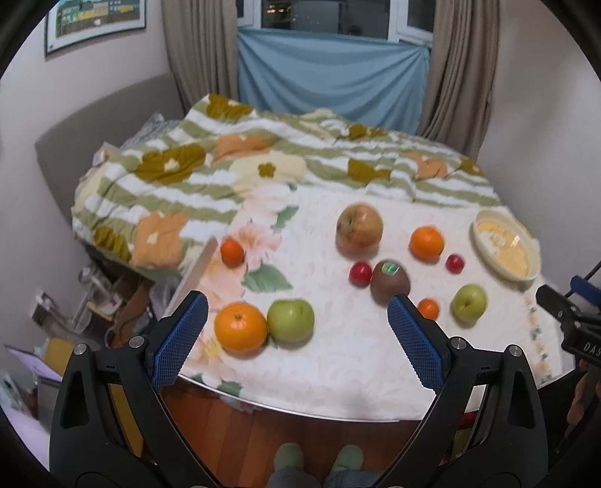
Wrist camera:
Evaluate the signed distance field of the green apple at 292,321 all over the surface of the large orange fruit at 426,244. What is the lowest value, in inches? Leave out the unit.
7.7

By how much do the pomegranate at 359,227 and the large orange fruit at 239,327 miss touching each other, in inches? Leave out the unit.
6.0

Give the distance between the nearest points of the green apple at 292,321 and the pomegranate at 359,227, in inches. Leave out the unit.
4.6

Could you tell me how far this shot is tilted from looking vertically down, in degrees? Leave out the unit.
42

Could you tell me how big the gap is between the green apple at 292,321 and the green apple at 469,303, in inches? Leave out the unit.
7.7

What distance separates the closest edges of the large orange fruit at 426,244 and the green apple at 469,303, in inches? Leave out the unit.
2.8

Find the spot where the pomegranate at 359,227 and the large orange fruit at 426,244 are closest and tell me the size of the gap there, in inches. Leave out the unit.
2.4

